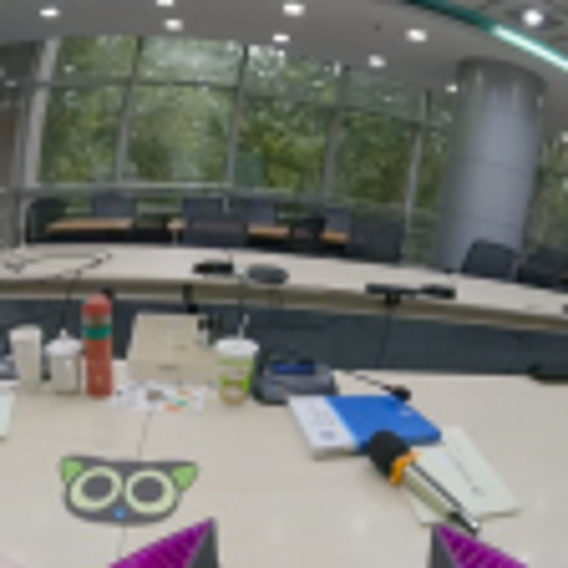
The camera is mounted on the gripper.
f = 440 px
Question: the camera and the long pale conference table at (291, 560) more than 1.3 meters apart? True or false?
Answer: false

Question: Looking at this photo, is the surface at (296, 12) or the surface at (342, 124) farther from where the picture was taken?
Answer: the surface at (342, 124)

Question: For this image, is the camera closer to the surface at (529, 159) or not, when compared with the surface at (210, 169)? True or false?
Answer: true

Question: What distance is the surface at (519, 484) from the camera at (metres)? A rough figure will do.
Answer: roughly 0.7 meters

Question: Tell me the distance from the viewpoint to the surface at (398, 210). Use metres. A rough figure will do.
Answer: roughly 6.1 meters

